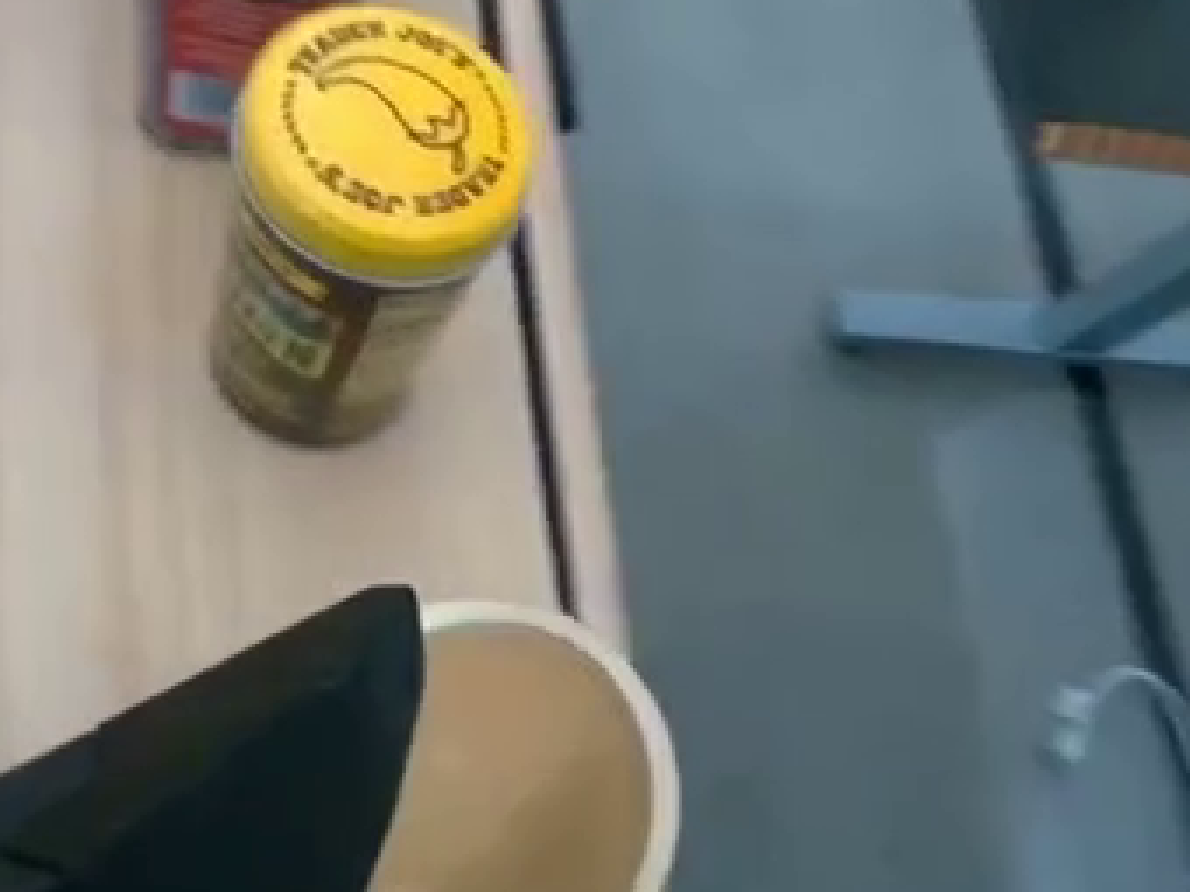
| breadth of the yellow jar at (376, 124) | 4 cm. |
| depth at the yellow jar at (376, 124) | 19 cm. |
